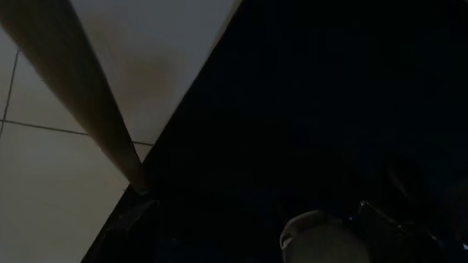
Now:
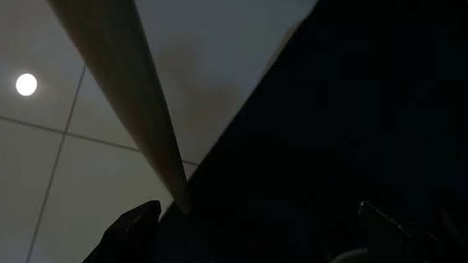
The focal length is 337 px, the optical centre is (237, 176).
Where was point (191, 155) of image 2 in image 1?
[143, 136]
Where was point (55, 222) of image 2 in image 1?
[2, 217]
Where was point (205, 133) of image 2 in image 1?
[156, 111]
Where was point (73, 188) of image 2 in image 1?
[19, 179]
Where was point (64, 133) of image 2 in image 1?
[3, 121]
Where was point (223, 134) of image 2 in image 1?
[175, 112]
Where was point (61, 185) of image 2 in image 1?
[5, 178]
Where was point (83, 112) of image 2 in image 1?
[21, 97]
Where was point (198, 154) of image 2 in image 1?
[151, 133]
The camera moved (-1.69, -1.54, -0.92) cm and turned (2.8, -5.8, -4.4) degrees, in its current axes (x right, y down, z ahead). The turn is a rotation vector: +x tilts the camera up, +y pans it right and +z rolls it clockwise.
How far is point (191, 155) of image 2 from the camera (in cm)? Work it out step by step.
In image 1: (143, 136)
Lens distortion: small
Without the rotation = (143, 136) rotated by (-2.8, 5.8, 4.4) degrees = (182, 148)
Shift in x = 182 - 191 = -9 px, too small to triangulate
Depth ≈ 68.0 cm
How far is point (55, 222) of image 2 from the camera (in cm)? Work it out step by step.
In image 1: (2, 217)
Lens distortion: small
Without the rotation = (2, 217) rotated by (-2.8, 5.8, 4.4) degrees = (46, 215)
Shift in x = 46 - 55 = -9 px, too small to triangulate
Depth ≈ 68.7 cm
